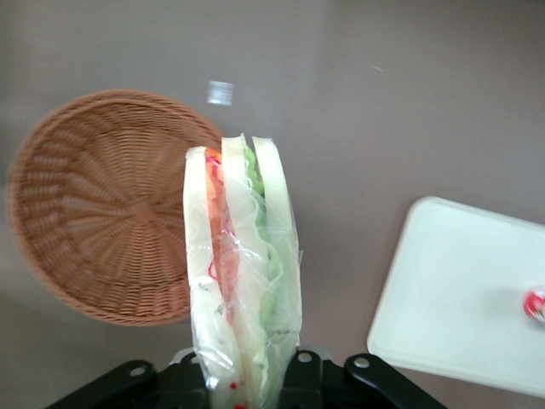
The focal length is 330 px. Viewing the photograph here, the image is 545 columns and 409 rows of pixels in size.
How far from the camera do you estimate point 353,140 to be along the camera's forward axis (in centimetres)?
46.0

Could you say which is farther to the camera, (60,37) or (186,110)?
(60,37)

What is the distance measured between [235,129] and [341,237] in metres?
0.215

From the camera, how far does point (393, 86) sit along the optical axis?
0.451 metres

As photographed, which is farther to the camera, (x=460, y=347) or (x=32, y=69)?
(x=460, y=347)

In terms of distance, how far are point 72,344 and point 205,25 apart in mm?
489

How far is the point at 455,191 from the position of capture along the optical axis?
48.1 centimetres

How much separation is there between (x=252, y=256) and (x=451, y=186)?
0.443 m

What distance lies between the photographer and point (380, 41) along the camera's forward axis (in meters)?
0.440

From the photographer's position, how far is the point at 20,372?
488mm

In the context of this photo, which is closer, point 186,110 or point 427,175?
point 186,110

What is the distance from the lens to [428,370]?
0.525 metres

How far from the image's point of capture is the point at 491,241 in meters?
0.494

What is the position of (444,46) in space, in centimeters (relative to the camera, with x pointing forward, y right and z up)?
(44.6, 23.1, 22.2)

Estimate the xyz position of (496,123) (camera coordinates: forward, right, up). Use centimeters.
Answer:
(46.8, 31.6, 12.2)

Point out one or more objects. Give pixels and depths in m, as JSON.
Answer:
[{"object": "tray", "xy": [460, 298], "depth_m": 0.507}, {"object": "sandwich", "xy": [243, 282], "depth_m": 0.122}, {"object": "basket", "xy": [94, 214], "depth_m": 0.441}]

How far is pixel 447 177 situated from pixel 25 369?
2.234 ft

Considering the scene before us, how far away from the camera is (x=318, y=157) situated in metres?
0.461
